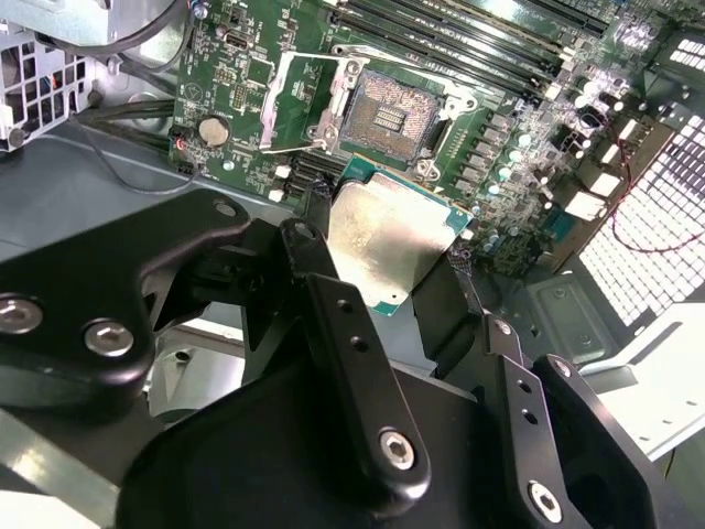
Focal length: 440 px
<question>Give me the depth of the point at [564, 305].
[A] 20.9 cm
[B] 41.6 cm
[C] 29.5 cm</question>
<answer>C</answer>
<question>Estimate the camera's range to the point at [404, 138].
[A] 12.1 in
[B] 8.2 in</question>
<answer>A</answer>
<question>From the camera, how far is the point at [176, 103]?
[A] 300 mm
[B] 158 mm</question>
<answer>A</answer>
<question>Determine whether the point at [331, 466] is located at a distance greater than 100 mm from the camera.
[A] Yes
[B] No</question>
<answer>B</answer>
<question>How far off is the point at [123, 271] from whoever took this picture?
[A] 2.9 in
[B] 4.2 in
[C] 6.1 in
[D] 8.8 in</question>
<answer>A</answer>
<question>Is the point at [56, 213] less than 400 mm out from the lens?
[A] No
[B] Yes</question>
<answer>B</answer>
